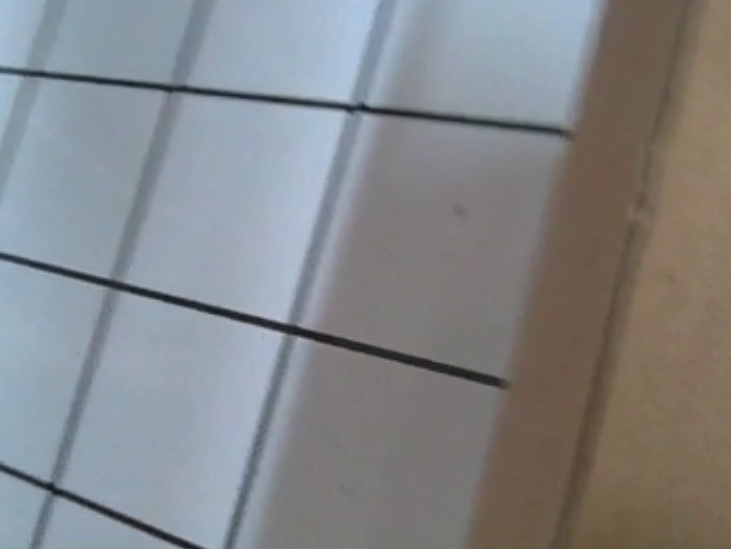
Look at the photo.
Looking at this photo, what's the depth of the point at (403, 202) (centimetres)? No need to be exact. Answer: 34 cm
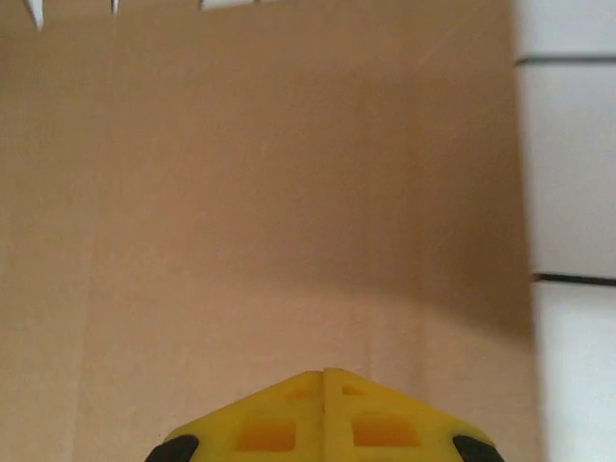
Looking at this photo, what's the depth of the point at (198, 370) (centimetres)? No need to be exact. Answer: 19 cm
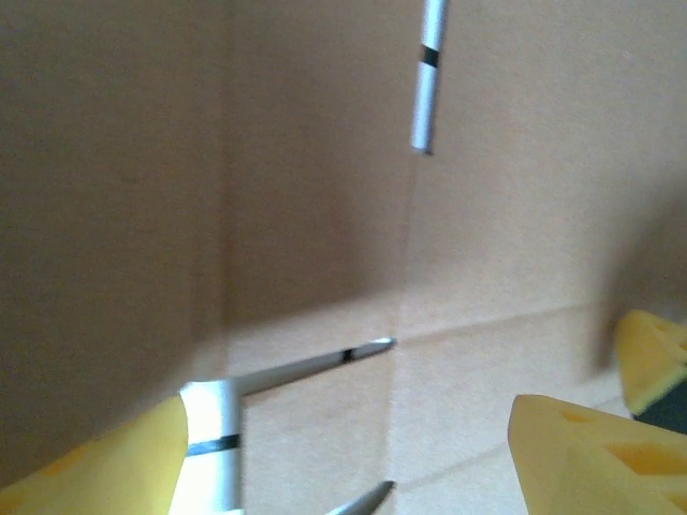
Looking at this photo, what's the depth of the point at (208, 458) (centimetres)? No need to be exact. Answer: 10 cm
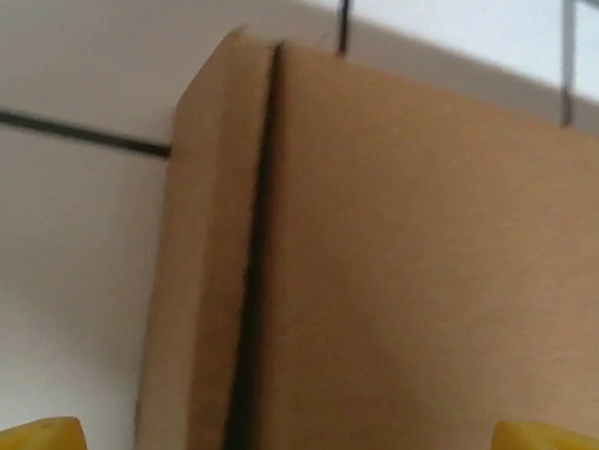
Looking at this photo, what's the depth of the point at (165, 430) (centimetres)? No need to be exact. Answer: 12 cm
